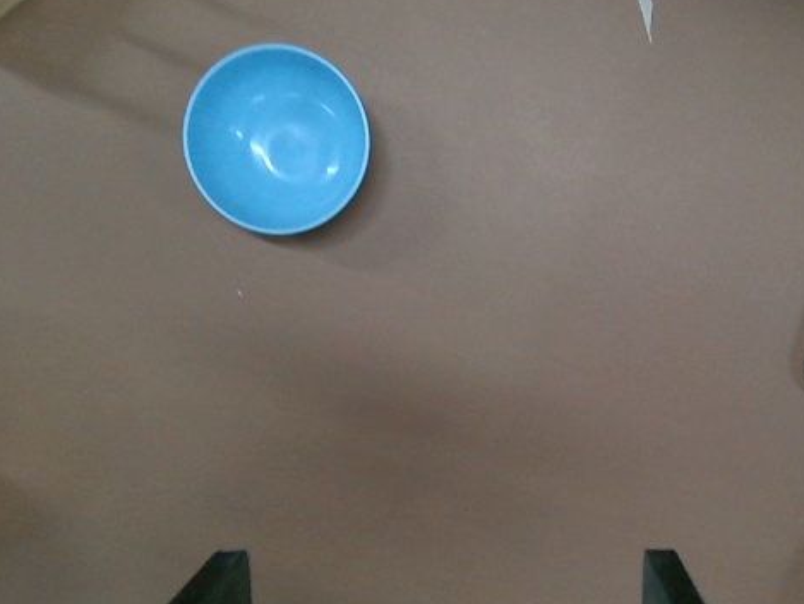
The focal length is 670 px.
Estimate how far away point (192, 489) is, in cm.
55.8
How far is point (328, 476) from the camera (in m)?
0.559
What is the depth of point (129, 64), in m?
0.520
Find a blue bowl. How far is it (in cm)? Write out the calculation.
Position in the image: (276, 134)
Edges: (209, 72), (343, 206)
Size in the image = sqrt((343 - 209)^2 + (206 - 72)^2) = 190 px
Physical size: about 13.3 cm
Distance = focal length * physical size / size in the image = 670 * 13.3 / 190 = 46.9 cm
